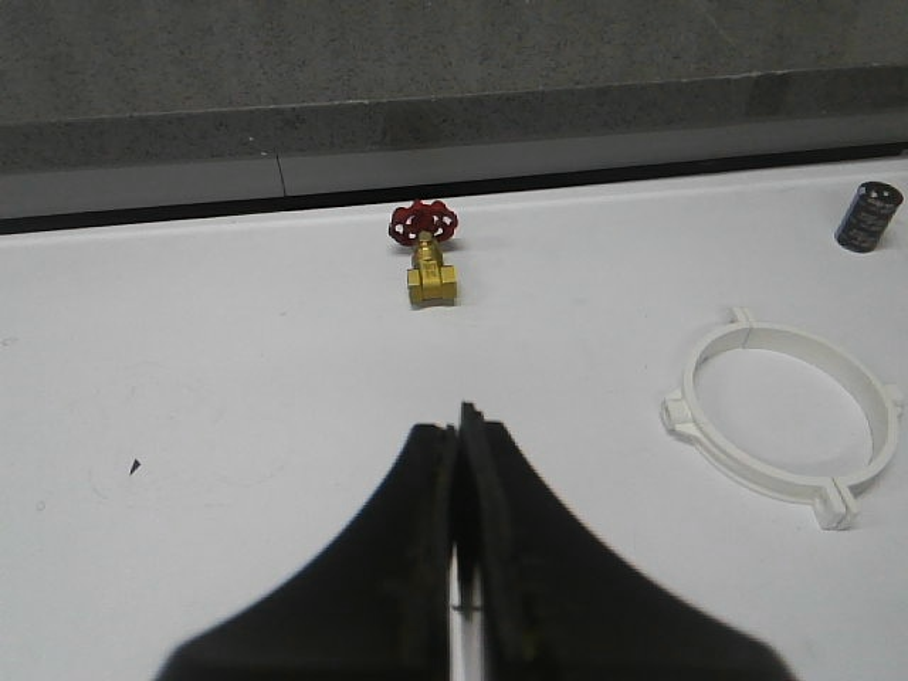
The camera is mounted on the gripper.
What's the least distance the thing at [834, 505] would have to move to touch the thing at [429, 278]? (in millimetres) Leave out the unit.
159
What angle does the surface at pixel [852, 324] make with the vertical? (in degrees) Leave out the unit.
90
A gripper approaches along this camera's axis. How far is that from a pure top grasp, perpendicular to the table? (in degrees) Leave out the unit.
41
